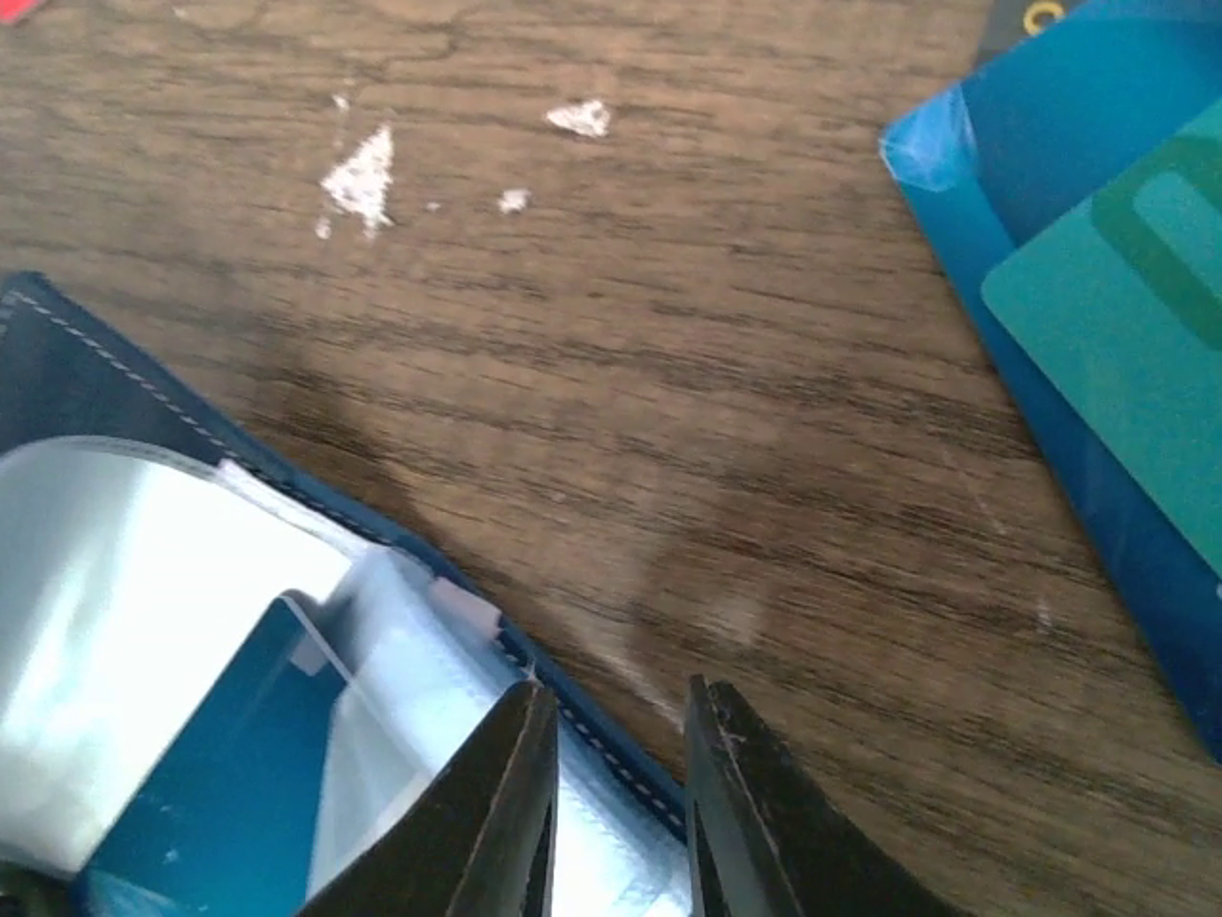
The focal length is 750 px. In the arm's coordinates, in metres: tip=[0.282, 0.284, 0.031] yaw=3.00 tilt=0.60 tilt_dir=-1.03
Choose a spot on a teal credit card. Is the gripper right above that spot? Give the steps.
Teal credit card: pixel (1110, 297)
Spot straight below the gripper: (662, 693)
Gap right in the picture ≈ 0.055 m
Gap up in the picture ≈ 0.052 m
Picture right, in the arm's axes = (cos(yaw), sin(yaw)) = (cos(3.00), sin(3.00)) = (-0.990, 0.141)
Picture up, in the arm's axes = (-sin(yaw), cos(yaw)) = (-0.141, -0.990)
Move = gap right * picture right + gap up * picture up = 0.055 * (-0.990, 0.141) + 0.052 * (-0.141, -0.990) = (-0.062, -0.044) m
Goal = tip + move = (0.282, 0.284) + (-0.062, -0.044) = (0.220, 0.240) m
Length of the move = sqrt((-0.062)^2 + (-0.044)^2) = 0.076 m
Lined up (within 0.02 m)? 0.076 >= 0.02, so no
